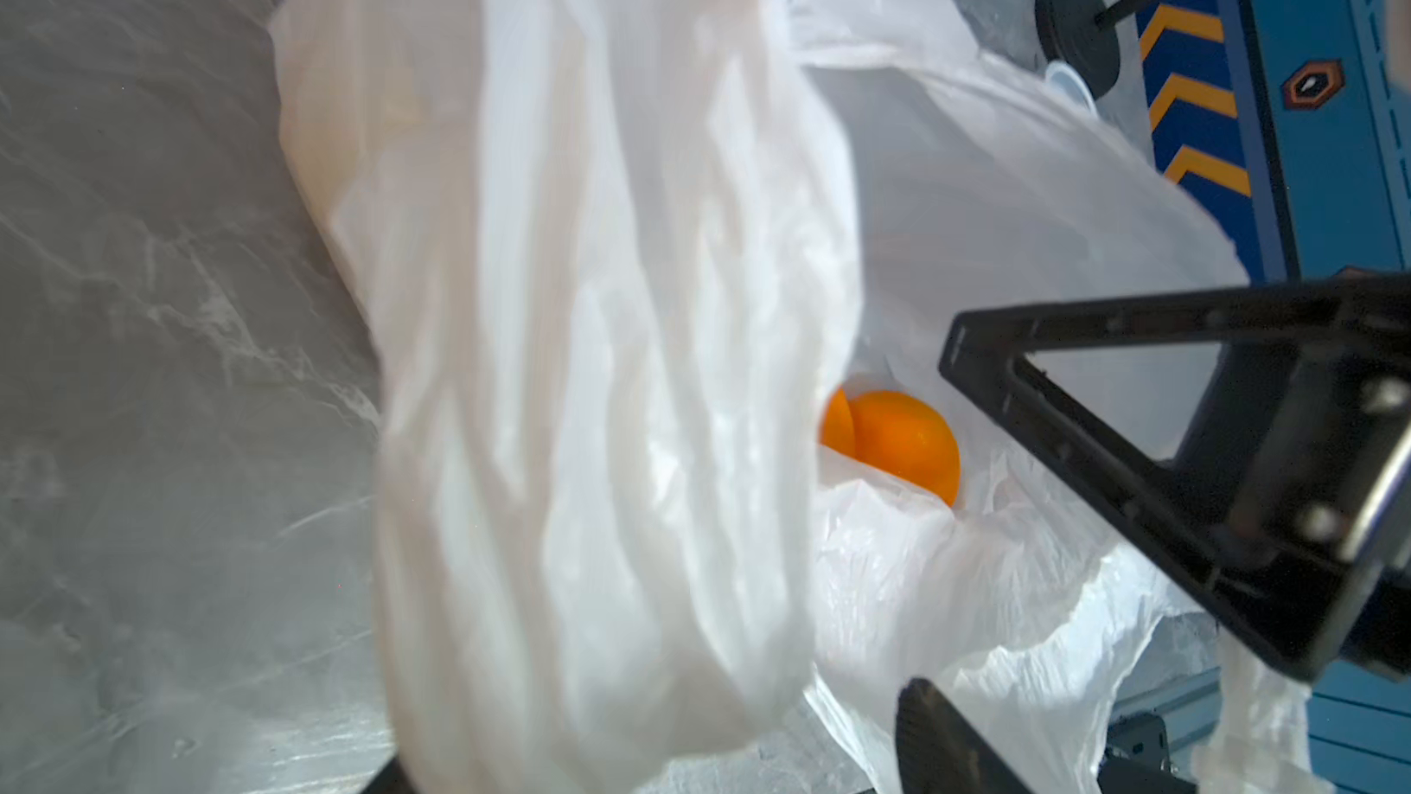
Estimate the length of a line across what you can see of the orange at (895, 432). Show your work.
Actual size ≈ 6.0 cm
Opposite edges: (850, 410), (960, 465)
Size in pixels = √((960 − 850)² + (465 − 410)²) = 123 px
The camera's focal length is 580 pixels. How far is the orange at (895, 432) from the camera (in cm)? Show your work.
Distance = focal length × actual size / size in pixels = 580 × 6.0 / 123 = 28.3 cm
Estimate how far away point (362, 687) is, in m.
0.232
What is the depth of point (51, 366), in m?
0.202
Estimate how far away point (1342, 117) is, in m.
0.552
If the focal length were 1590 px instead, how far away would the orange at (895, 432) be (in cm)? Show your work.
Distance = focal length × actual size / size in pixels = 1590 × 6.0 / 123 = 77.6 cm
